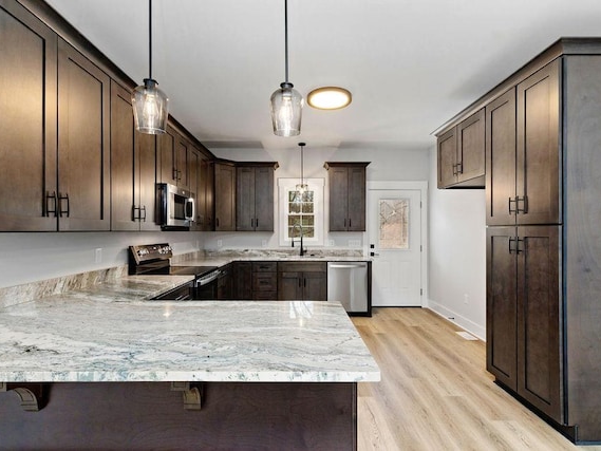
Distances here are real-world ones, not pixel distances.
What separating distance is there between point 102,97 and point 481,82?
2.92m

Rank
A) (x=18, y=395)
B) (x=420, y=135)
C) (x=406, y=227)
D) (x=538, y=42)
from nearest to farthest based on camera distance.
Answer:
(x=18, y=395) < (x=538, y=42) < (x=420, y=135) < (x=406, y=227)

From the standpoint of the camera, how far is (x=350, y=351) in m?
1.14

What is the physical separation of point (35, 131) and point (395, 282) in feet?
16.7

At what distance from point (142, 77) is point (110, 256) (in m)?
1.50

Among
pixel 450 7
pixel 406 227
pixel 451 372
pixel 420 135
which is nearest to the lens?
pixel 450 7

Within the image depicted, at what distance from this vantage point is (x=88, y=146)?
6.36 ft

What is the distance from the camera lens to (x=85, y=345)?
1163 mm

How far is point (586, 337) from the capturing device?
207 centimetres

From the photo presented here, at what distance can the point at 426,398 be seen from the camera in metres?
2.67

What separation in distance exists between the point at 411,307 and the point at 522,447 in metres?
3.52

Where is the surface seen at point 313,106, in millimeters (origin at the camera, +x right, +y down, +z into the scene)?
(122, -1157, 3366)

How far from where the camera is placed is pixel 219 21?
2.08 meters

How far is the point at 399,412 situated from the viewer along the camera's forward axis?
2.48 metres

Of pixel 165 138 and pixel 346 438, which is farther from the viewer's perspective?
pixel 165 138

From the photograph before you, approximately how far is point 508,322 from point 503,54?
77.2 inches

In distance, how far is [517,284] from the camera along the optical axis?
8.29ft

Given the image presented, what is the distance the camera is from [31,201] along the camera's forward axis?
1.52 metres

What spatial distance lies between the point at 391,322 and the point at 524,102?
3193 millimetres

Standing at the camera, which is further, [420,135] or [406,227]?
[406,227]

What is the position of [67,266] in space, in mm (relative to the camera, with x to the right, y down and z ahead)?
(-1591, 281, 2332)

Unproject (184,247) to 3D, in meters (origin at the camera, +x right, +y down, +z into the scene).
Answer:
(-1.56, 0.30, 4.61)

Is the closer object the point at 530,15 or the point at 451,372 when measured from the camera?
the point at 530,15
